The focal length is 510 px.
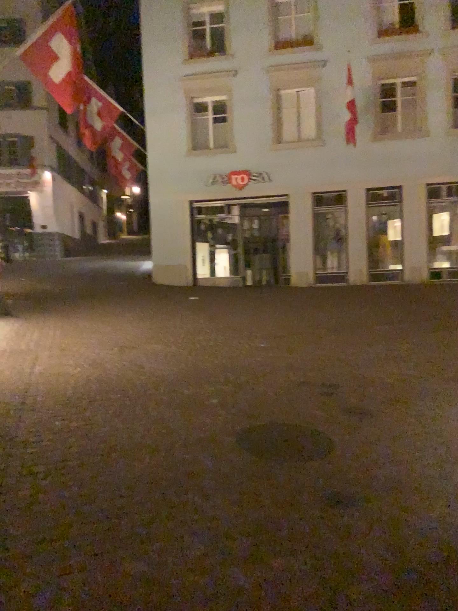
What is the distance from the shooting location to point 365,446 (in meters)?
3.62

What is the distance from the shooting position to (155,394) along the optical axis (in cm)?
480

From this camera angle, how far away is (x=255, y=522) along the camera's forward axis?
267 centimetres

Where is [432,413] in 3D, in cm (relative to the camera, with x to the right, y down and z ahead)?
(169, 95, 422)

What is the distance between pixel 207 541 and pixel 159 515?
1.18ft

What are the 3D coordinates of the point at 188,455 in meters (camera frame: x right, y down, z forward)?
(-0.27, 1.08, 3.48)

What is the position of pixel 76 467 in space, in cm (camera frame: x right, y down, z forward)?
(-98, 109, 329)

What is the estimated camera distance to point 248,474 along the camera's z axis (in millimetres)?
3211

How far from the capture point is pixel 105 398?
4.65 m

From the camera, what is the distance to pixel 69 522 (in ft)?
8.77

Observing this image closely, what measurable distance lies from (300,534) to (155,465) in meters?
1.15

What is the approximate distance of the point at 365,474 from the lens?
3205 mm

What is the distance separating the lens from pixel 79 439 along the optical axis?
3.75 m

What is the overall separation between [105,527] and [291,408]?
2.14m

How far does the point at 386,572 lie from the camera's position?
7.42 ft
